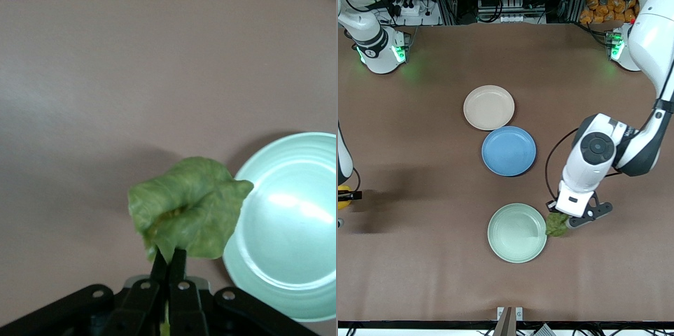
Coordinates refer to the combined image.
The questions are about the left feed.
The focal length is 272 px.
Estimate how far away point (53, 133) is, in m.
0.268
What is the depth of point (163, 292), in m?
0.126
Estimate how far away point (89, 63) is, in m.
0.272
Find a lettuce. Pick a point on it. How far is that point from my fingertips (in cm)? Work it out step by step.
Where the fingertips would meet: at (171, 273), depth ≈ 16.4 cm
Lettuce: at (186, 209), depth ≈ 18.0 cm
Forward = object depth - fingertip depth = 18.0 - 16.4 = 1.6 cm
Right of the fingertips ≈ 0.9 cm
Down from the fingertips ≈ -3.7 cm
Straight-line distance = sqrt(forward^2 + right^2 + down^2) = sqrt(1.6^2 + 0.9^2 + (-3.7)^2) = 4.1 cm
